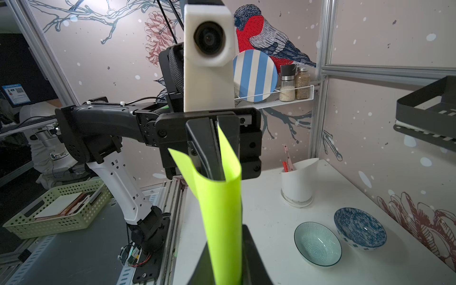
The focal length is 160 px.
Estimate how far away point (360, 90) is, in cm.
57.6
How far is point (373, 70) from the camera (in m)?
0.479
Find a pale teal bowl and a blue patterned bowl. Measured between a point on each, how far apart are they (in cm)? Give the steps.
Pale teal bowl: at (317, 244), depth ≈ 45.4 cm
Blue patterned bowl: at (361, 230), depth ≈ 48.0 cm
Gap across the image ≈ 15.0 cm
Depth gap = 48.0 - 45.4 = 2.6 cm
Straight-line distance = √(gap across the image² + depth gap²) = √(15.0² + 2.6²) = 15.2 cm
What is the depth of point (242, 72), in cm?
65.4
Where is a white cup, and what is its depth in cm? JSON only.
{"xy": [298, 179], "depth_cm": 53.9}
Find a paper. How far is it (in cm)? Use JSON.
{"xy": [228, 241], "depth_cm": 5.5}
